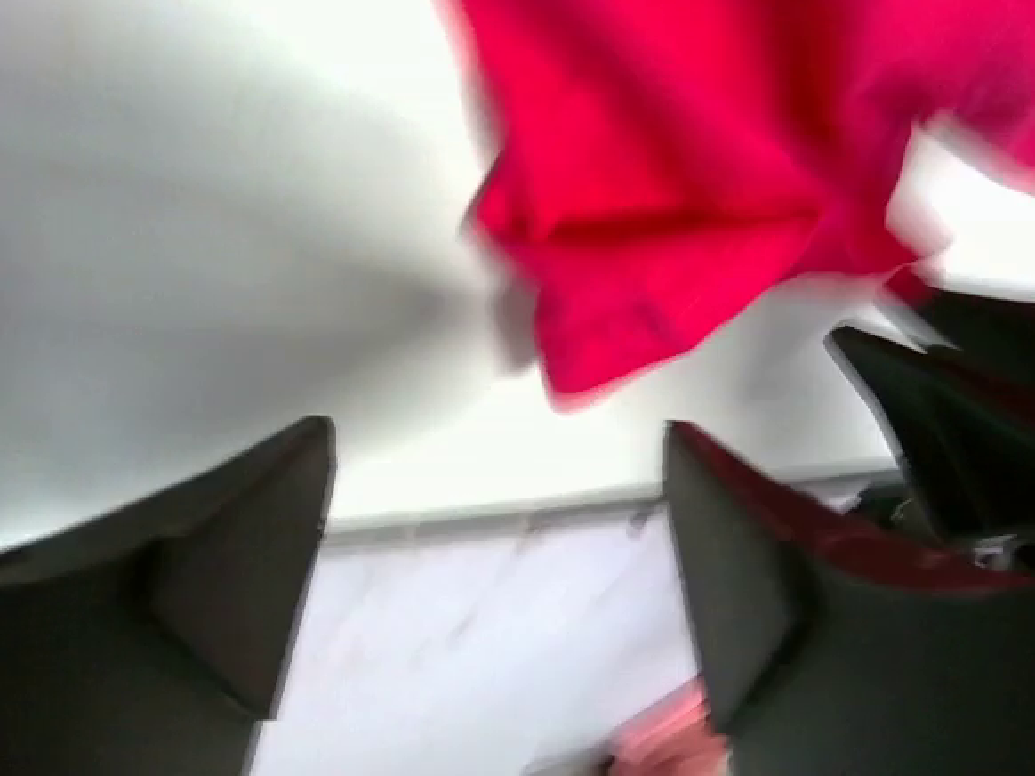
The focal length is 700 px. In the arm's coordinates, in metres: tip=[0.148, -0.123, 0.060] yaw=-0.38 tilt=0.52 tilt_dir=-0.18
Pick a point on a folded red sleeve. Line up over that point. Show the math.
Folded red sleeve: pixel (658, 260)
Spot straight below the gripper: (406, 302)
Error right in the picture ≈ 0.071 m
Error up in the picture ≈ -0.004 m
Picture right, in the arm's axes = (cos(yaw), sin(yaw)) = (cos(-0.38), sin(-0.38)) = (0.929, -0.371)
Picture up, in the arm's axes = (-sin(yaw), cos(yaw)) = (0.371, 0.929)
Move = error right · picture right + error up · picture up = 0.071 · (0.929, -0.371) + (-0.004) · (0.371, 0.929) = (0.064, -0.030) m
Goal = tip + move = (0.148, -0.123) + (0.064, -0.030) = (0.212, -0.153) m
Length of the move = √(0.064² + (-0.030)²) = 0.071 m
Lined up to begin with (within 0.02 m)? 0.071 ≥ 0.02, so no
